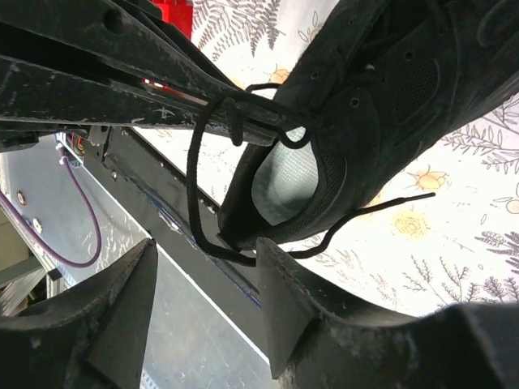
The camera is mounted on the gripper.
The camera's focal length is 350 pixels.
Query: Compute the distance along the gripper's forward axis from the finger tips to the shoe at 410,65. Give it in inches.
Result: 2.7 in
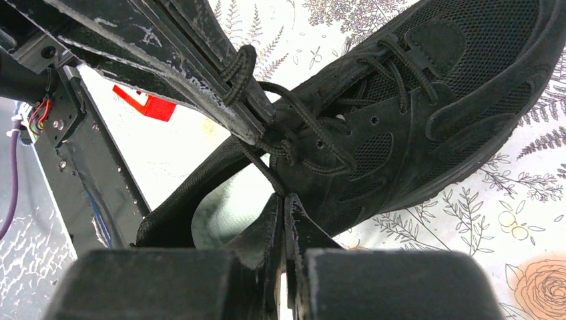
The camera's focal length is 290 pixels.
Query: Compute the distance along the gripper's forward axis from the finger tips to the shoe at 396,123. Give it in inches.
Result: 1.1 in
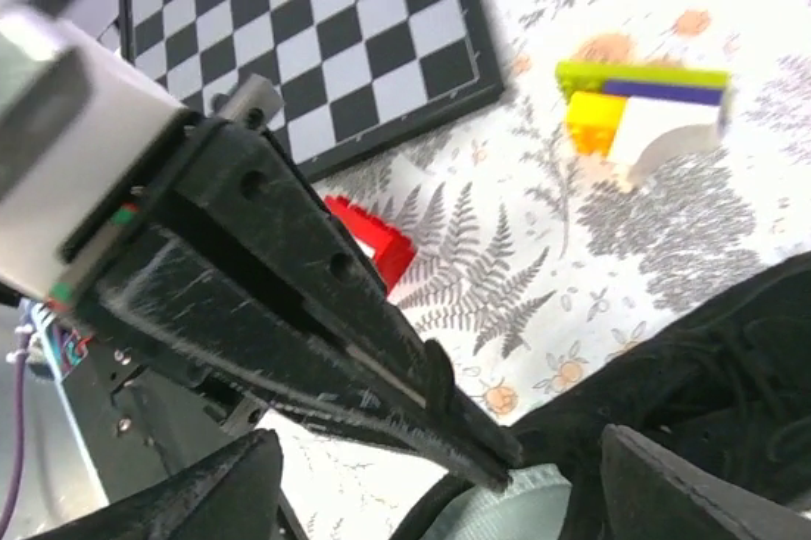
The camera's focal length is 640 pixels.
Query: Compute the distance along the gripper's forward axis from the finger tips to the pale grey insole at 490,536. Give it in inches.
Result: 2.1 in
